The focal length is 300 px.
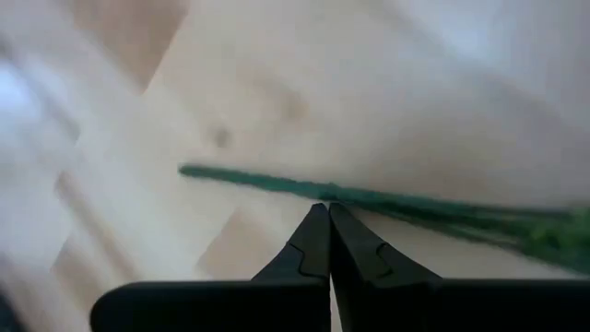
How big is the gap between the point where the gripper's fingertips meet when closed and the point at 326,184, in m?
0.013

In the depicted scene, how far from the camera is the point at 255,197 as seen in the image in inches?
5.09

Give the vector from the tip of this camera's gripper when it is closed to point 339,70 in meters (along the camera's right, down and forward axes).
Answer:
(0.004, -0.054, 0.000)

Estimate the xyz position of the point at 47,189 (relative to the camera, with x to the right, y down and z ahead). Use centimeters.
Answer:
(-16.6, 1.4, 19.3)

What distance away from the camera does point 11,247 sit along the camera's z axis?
0.718 feet

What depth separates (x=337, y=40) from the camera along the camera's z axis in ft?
0.358

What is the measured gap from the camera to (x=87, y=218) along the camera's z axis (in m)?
0.179

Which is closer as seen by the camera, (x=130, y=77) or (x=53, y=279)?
(x=130, y=77)

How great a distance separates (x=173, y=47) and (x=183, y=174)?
6.1cm

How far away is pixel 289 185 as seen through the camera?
12.0cm

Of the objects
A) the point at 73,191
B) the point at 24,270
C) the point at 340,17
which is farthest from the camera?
the point at 24,270

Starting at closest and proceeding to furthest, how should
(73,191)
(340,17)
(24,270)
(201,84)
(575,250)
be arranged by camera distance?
1. (575,250)
2. (340,17)
3. (201,84)
4. (73,191)
5. (24,270)

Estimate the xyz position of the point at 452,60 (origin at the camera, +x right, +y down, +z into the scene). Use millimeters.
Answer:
(49, -34, 95)

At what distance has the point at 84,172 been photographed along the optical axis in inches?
6.94

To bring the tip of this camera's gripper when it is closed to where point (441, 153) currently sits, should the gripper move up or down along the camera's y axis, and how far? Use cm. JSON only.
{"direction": "up", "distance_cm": 2.3}

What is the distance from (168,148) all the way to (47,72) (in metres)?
0.109

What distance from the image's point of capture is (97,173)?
0.561ft

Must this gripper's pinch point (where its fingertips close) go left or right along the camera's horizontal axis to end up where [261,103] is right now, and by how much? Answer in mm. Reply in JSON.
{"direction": "left", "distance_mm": 27}

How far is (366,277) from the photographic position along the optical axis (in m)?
0.060

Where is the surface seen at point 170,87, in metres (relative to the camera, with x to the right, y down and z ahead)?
(-0.063, -0.039, 0.143)

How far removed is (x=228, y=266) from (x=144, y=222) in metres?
0.057

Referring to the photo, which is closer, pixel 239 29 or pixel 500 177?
pixel 500 177

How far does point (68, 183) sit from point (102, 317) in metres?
0.190

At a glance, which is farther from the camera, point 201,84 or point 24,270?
point 24,270

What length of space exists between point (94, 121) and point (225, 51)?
96 millimetres

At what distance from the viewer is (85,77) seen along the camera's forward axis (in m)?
0.168
